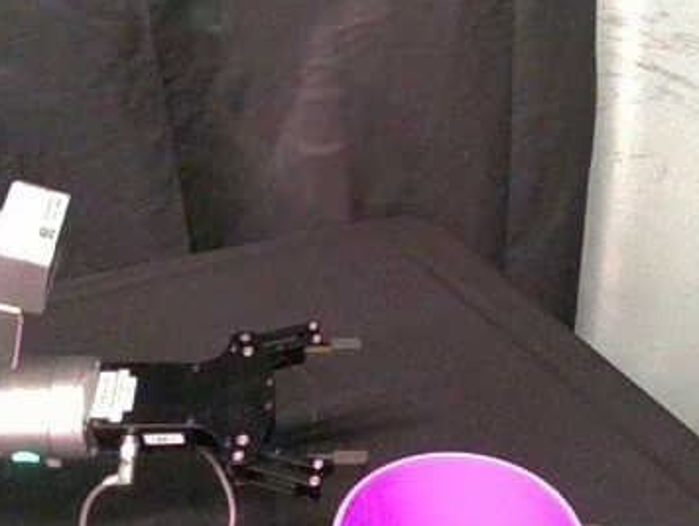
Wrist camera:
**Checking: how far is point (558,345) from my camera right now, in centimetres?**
66.6 centimetres.

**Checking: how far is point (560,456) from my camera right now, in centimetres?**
54.2 centimetres.

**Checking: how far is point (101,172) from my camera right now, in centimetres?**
80.0 centimetres.

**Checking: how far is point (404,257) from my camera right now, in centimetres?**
83.6 centimetres.

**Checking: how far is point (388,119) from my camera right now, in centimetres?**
88.6 centimetres.

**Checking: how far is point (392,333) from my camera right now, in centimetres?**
69.8 centimetres.

